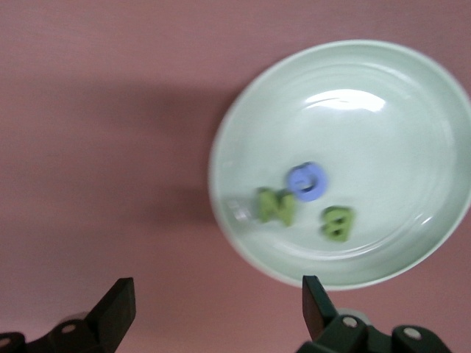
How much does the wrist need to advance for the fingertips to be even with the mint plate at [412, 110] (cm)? 6.0 centimeters
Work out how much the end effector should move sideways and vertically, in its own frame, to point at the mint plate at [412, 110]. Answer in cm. 14.3 centimeters to the right and 10.4 centimeters up
